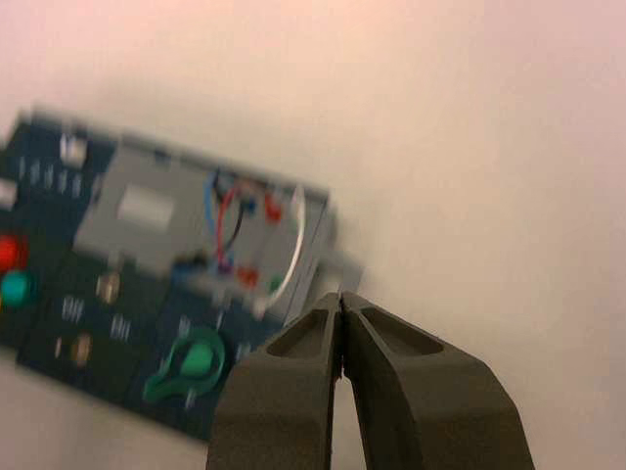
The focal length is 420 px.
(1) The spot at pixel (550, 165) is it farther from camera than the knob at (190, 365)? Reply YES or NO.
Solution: YES
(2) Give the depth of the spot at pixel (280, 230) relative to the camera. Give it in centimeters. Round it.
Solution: About 34 centimeters.
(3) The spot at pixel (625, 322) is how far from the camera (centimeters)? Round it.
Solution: Depth: 37 centimeters.
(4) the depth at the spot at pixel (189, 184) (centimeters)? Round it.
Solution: About 36 centimeters.
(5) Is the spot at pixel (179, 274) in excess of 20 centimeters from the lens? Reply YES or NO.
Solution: YES
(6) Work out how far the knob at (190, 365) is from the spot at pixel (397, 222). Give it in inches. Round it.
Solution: roughly 9 inches
